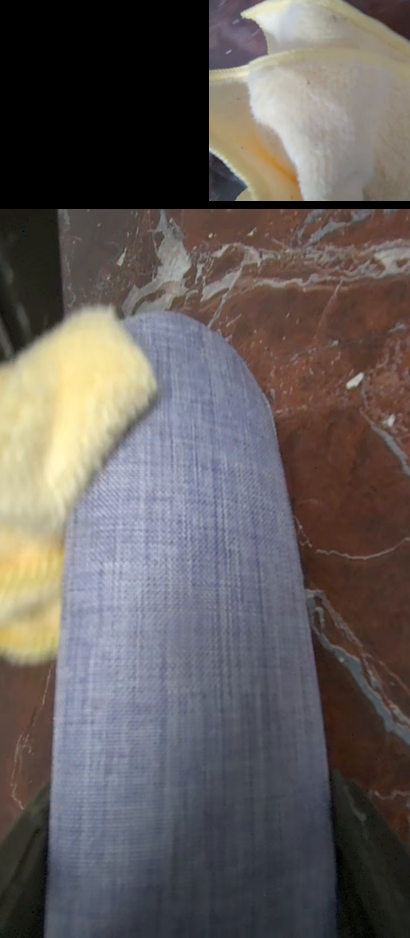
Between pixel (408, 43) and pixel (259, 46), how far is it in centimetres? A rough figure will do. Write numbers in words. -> ten centimetres
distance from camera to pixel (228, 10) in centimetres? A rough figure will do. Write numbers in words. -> fourteen centimetres
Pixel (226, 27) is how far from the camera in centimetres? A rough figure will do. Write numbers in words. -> fifteen centimetres
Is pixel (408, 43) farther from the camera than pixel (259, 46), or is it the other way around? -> pixel (259, 46)
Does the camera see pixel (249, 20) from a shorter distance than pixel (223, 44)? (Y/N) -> Y
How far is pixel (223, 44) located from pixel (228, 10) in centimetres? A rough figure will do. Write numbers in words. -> three centimetres
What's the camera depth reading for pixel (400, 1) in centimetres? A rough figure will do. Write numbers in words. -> seven centimetres
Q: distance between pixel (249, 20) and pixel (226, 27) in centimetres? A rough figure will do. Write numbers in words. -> three centimetres
